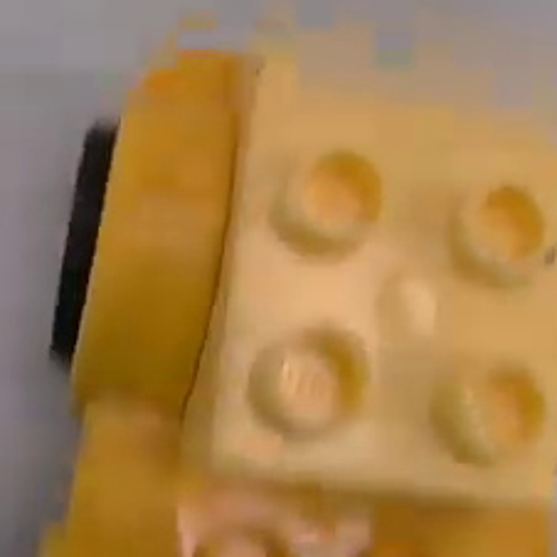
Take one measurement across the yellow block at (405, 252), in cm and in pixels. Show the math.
True size ≈ 3.7 cm
Endpoints: (364, 489), (432, 101)
Apparent size = √((432 − 364)² + (489 − 101)²) = 394 px
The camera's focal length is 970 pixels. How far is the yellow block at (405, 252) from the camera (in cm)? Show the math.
Depth = focal length × true size ÷ apparent size = 970 × 3.7 ÷ 394 = 9.1 cm
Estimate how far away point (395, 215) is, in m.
0.088
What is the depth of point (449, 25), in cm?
14.6
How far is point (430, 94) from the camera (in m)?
0.095
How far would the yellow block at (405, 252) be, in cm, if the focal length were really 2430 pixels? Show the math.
Depth = focal length × true size ÷ apparent size = 2430 × 3.7 ÷ 394 = 22.8 cm
